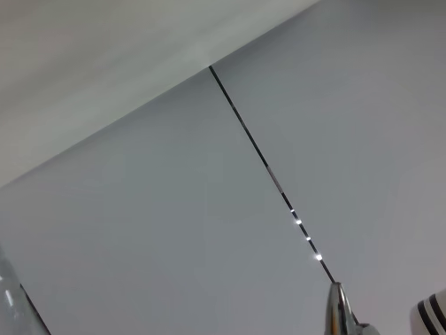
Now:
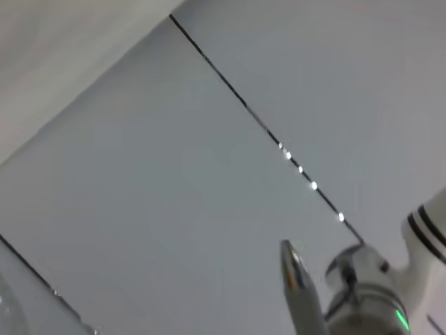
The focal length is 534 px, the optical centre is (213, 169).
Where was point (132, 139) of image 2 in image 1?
[149, 178]
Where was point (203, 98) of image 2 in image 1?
[227, 152]
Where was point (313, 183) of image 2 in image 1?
[318, 254]
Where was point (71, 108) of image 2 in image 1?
[97, 137]
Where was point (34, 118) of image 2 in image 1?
[63, 139]
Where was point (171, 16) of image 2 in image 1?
[210, 68]
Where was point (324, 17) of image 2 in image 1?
[357, 97]
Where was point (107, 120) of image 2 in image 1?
[129, 155]
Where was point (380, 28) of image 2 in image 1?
[410, 118]
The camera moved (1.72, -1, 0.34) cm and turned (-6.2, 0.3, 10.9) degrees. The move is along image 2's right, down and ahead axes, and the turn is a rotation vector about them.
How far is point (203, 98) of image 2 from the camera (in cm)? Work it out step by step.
Match in image 1: (227, 152)
Lens distortion: small
Without the rotation = (227, 152) rotated by (6.2, -0.3, -10.9) degrees = (215, 92)
Disparity in x = 215 - 203 = 12 px
Pixels from centre = 215 - 213 = 2 px
Depth = (focal length * move right - pixels from centre * move ahead) / disparity = (534 * 1.72 - 2 * 0.34) / 12 = (918.48 - 0.68) / 12 = 917.8 / 12 = 76.5 cm
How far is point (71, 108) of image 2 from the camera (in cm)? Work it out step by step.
Match in image 1: (97, 137)
Lens distortion: small
Without the rotation = (97, 137) rotated by (6.2, -0.3, -10.9) degrees = (83, 102)
Disparity in x = 83 - 71 = 12 px
Pixels from centre = 83 - 213 = -130 px
Depth = (focal length * move right - pixels from centre * move ahead) / disparity = (534 * 1.72 - (-130) * 0.34) / 12 = (918.48 - (-44.2)) / 12 = 962.68 / 12 = 80.2 cm
